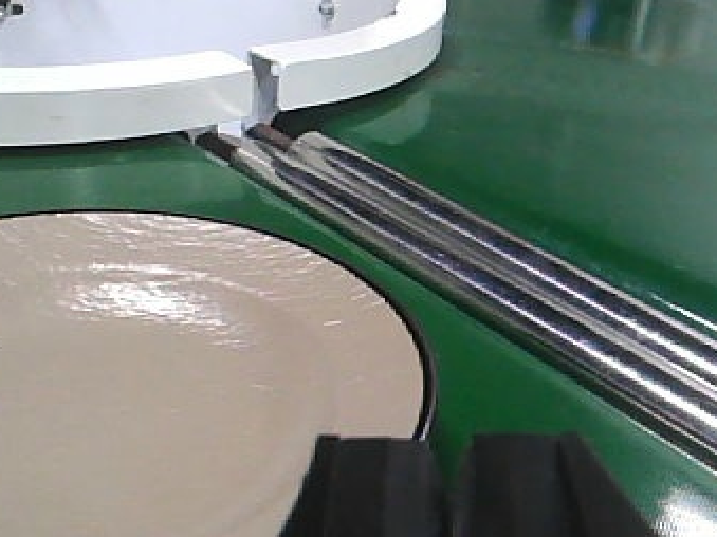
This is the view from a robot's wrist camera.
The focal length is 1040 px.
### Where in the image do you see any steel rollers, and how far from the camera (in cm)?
x=677, y=373, 44.5 centimeters

